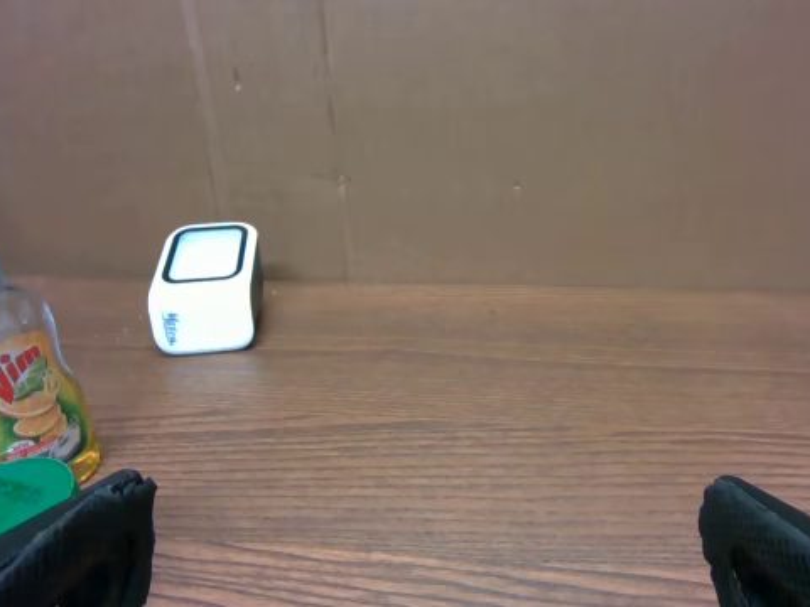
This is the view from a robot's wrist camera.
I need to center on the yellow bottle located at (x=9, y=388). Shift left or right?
Left.
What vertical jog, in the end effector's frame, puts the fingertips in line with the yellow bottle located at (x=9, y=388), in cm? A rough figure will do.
Down 10 cm.
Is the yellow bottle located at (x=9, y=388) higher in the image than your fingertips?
Yes.
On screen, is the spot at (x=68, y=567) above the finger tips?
No.
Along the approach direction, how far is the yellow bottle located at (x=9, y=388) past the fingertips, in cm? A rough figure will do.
Approx. 18 cm.
